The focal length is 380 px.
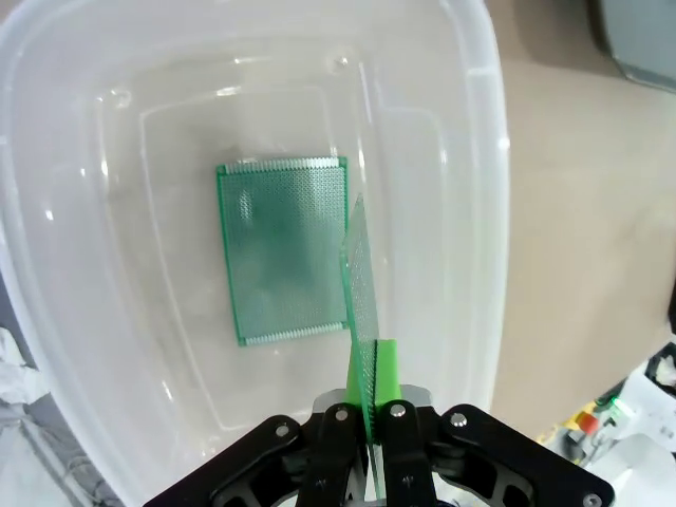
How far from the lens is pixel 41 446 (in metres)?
1.02

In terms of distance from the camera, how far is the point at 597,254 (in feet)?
1.18

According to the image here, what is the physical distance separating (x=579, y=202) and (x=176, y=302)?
36.6 centimetres

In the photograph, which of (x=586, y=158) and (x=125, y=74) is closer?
(x=125, y=74)

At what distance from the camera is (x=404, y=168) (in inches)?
9.01

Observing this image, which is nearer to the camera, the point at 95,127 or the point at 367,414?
the point at 367,414

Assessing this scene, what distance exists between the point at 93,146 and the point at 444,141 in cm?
19.7

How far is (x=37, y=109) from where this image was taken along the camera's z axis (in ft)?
0.52

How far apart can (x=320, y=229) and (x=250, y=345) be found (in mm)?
95

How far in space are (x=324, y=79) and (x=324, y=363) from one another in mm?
200

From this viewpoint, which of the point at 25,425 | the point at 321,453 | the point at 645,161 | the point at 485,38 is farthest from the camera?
the point at 25,425

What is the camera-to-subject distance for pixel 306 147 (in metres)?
0.23

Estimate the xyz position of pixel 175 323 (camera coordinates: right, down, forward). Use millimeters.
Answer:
(-108, 43, 236)

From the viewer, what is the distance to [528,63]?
261 mm

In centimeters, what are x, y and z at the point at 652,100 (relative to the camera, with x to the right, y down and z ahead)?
(39.1, -19.7, 33.0)

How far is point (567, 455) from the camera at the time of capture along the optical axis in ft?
2.53

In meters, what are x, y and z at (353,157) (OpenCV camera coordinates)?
(0.010, -0.065, 0.240)

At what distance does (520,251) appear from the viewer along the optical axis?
0.32m

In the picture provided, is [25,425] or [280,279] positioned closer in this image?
[280,279]

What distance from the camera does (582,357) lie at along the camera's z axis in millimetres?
414

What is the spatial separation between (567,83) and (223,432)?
0.42 metres

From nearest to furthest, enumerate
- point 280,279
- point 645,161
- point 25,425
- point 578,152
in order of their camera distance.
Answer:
point 280,279 → point 578,152 → point 645,161 → point 25,425

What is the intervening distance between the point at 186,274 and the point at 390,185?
0.473ft
